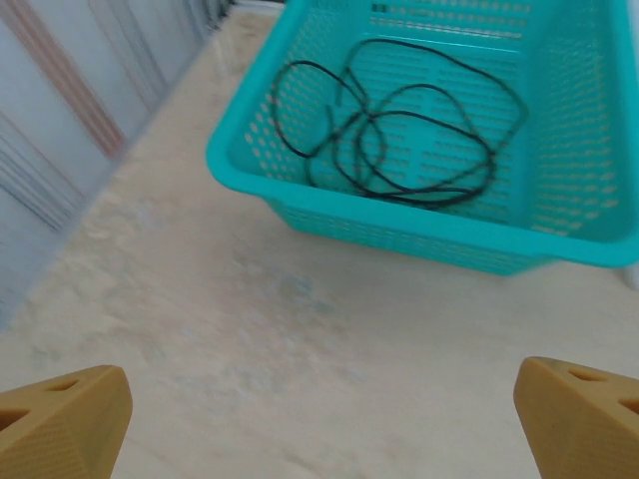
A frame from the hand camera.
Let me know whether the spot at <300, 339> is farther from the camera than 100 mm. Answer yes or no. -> Yes
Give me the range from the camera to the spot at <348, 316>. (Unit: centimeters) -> Maybe 29.6 cm.
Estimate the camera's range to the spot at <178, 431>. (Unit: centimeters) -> It's about 26.3 cm away.
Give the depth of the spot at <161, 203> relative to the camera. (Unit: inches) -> The spot at <161, 203> sits about 14.3 in away.
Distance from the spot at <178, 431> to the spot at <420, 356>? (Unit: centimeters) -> Approximately 17.6 cm.
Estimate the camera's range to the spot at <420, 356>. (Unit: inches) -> 10.9 in, roughly.
